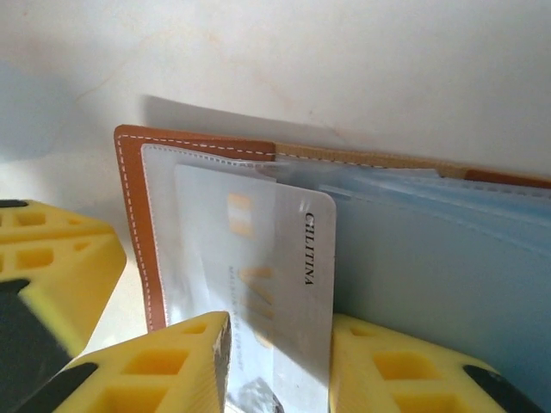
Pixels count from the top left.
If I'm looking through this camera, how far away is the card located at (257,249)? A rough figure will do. Around 0.09 m
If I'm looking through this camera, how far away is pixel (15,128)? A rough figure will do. Around 0.18 m
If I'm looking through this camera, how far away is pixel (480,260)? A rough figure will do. Around 0.07 m
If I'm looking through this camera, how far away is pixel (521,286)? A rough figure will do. Around 0.06 m
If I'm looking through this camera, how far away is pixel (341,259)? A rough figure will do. Around 0.08 m
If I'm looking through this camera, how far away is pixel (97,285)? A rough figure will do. Around 0.12 m
